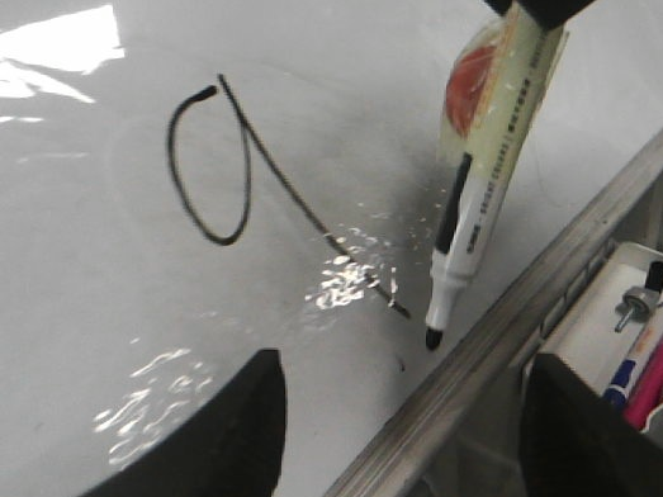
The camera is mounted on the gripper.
The lateral correction needed for the white tray at pixel (659,320) is to the right.
Looking down the gripper's axis, the fingertips are behind the white tray at pixel (659,320) by 34 centimetres.
